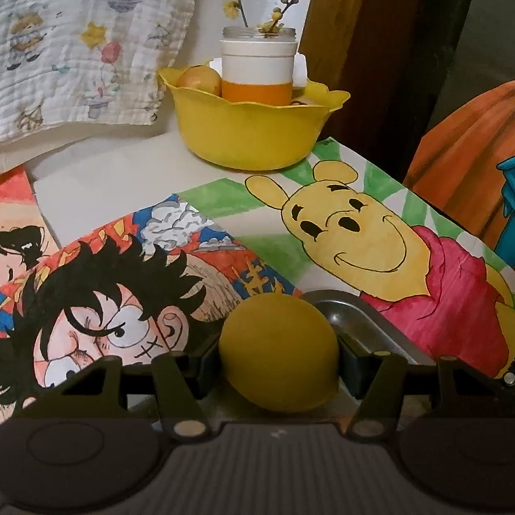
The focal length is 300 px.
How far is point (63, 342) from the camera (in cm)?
15.8
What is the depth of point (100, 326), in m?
0.174
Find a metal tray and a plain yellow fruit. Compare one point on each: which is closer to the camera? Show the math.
Metal tray: at (352, 317), depth ≈ 20.2 cm
Plain yellow fruit: at (279, 351), depth ≈ 11.9 cm
Comparison: 11.9 < 20.2
Closer to the camera: plain yellow fruit
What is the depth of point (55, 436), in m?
0.046
